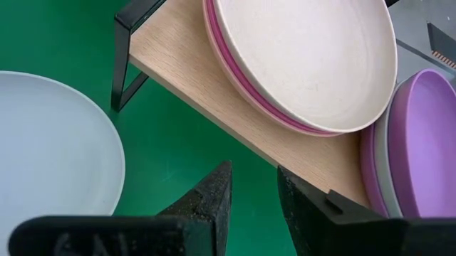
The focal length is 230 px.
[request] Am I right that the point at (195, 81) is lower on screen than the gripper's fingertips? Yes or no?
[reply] No
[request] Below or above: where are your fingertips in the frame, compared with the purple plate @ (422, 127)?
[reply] Below
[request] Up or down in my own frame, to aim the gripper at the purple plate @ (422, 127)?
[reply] Down
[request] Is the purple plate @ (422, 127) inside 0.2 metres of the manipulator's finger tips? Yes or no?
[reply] No
